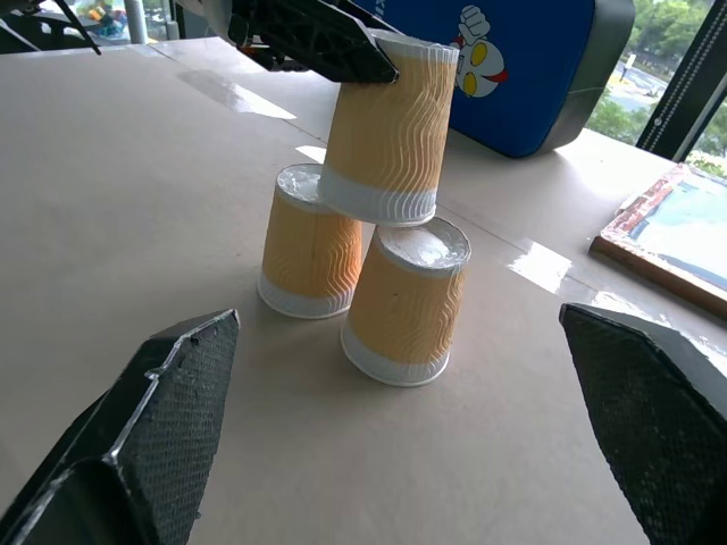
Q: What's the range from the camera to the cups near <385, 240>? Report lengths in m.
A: 0.242
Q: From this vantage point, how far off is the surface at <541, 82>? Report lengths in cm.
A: 48.5
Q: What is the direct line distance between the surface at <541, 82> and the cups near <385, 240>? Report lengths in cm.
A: 36.0
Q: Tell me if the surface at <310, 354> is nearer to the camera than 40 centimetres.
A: yes
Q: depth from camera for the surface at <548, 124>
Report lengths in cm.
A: 50.2
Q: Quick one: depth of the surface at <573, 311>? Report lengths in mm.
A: 93
